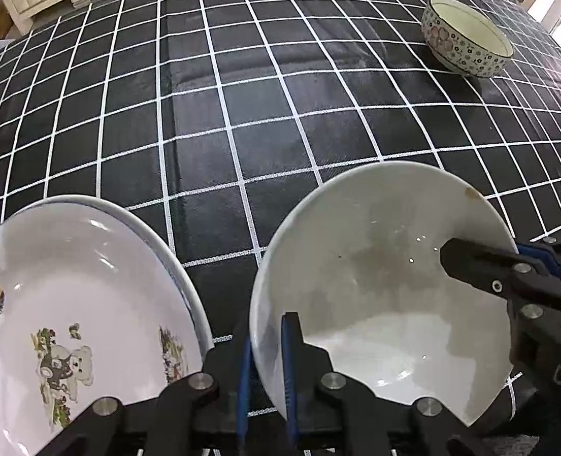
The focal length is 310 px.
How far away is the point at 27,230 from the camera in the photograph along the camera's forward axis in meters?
0.135

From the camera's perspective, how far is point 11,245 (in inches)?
5.27

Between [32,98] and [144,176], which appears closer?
[144,176]

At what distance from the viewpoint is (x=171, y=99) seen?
22.3cm

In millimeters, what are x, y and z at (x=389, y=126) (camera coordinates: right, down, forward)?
(86, -80, 227)

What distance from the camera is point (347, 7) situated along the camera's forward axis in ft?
0.958

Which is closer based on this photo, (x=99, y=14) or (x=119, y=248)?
(x=119, y=248)

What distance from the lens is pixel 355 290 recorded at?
0.475ft

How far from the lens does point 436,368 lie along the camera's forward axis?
0.129m

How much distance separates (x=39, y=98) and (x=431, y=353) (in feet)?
1.261

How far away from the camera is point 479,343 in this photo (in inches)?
4.73

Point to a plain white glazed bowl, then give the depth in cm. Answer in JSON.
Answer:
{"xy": [383, 298], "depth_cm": 14.6}

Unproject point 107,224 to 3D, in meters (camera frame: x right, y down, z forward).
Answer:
(-0.084, -0.002, 0.136)

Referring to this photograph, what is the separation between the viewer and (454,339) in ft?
0.425

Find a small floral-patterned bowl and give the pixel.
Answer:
[467, 36]

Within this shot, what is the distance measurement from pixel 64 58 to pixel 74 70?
4.0 centimetres

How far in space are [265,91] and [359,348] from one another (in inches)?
7.72

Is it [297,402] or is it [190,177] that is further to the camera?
[190,177]

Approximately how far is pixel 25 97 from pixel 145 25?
15.3cm
